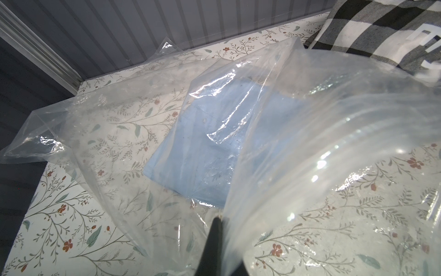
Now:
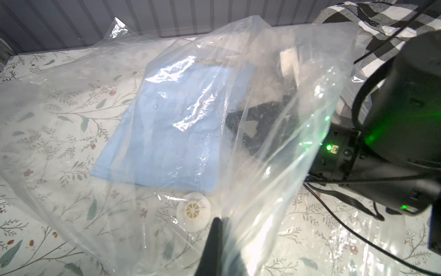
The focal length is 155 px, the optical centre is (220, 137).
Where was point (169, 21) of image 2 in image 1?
[199, 31]
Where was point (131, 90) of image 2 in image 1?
[171, 98]
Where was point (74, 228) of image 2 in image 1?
[137, 218]
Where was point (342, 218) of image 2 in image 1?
[406, 212]
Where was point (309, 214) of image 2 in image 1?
[364, 208]
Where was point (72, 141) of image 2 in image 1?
[129, 145]
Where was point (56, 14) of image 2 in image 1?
[111, 43]
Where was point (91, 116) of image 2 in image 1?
[142, 124]
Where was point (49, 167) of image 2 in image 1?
[114, 167]
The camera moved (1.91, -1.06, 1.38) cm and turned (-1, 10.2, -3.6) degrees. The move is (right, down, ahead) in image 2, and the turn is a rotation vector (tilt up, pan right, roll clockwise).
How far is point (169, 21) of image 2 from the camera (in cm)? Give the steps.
In image 1: (199, 31)
Lens distortion: small, but non-square pixels can throw off triangulation
Depth by eye ≈ 45.5 cm
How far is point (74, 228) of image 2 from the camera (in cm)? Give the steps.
In image 1: (137, 218)
Lens distortion: small, but non-square pixels can throw off triangulation
Depth by eye ≈ 23.7 cm
